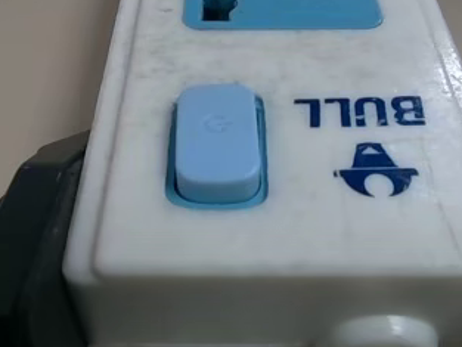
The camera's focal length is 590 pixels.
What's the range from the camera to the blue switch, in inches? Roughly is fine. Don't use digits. three inches
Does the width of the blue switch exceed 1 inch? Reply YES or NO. NO
